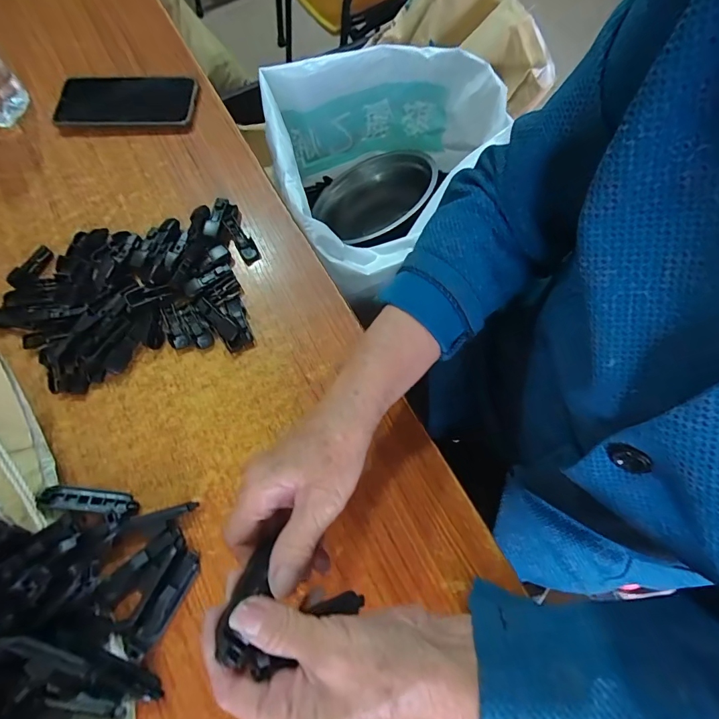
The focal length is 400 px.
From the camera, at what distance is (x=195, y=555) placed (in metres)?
0.319

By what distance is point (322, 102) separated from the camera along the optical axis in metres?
0.543

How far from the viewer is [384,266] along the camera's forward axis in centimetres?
45.1

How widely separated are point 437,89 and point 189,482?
56.4cm

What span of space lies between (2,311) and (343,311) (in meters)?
0.337

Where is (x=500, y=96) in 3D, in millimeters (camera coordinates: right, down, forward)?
(170, -316, 482)

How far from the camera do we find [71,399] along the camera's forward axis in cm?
37.2

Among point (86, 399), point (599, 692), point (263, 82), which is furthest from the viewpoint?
point (263, 82)

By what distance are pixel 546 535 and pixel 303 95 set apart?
595mm

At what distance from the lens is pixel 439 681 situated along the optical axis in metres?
0.201

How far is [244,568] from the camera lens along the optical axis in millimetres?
249

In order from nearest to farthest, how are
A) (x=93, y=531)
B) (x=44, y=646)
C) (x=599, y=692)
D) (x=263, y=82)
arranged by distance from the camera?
(x=599, y=692) → (x=44, y=646) → (x=93, y=531) → (x=263, y=82)

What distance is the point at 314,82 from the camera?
1.689 ft

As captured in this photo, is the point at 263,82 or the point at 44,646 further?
the point at 263,82

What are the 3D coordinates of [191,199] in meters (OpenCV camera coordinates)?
(-0.186, -0.177, 0.441)

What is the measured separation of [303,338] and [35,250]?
0.986 feet

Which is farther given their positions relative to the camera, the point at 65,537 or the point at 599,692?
the point at 65,537

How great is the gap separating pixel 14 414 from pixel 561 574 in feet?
1.726

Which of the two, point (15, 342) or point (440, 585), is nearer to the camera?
point (440, 585)

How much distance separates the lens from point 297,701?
0.203 m

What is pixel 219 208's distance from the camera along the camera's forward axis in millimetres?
419

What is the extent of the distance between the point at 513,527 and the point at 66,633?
0.380 metres

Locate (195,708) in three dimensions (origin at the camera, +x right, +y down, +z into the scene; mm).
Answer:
(-118, 251, 286)
